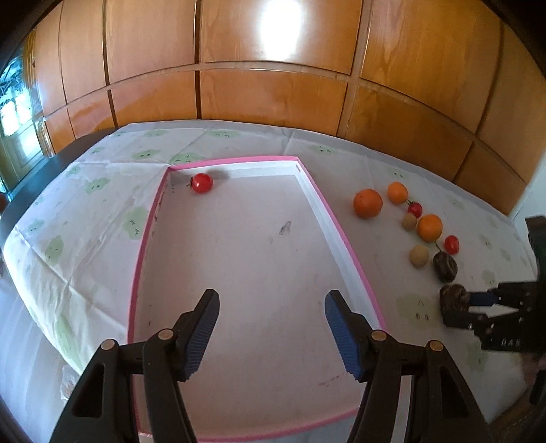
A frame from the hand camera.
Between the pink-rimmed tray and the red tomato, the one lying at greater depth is the red tomato.
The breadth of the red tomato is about 2.8 cm.
